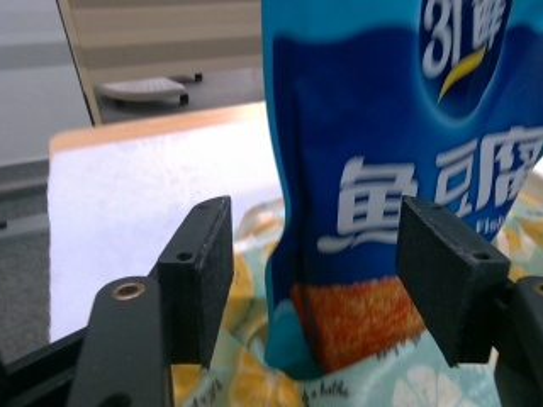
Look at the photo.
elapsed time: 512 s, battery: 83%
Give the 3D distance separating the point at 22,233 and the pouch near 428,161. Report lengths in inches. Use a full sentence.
In the real scene, the point at 22,233 and the pouch near 428,161 are separated by 52.9 inches, point to point.
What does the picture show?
A robot gripper's two black fingers are in front of a blue food packet with white Chinese characters, standing on a patterned cloth on a table.
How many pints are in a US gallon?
There are 8 pints in a US gallon.
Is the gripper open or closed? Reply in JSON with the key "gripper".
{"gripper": "open"}
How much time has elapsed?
512 s
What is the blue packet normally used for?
Holding packaged food
